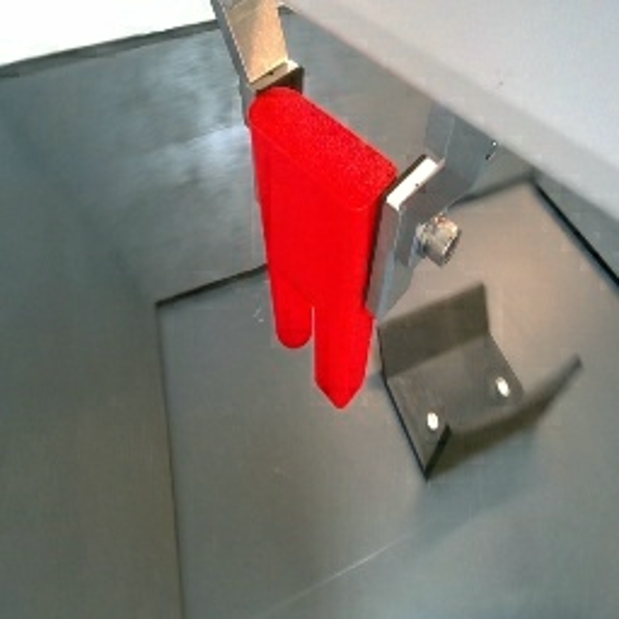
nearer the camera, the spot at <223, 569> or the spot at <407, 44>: The spot at <407, 44>.
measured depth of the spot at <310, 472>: 328 millimetres.
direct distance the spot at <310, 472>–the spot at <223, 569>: 90 millimetres.
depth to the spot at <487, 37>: 62 millimetres.
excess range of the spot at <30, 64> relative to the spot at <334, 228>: 257 millimetres.
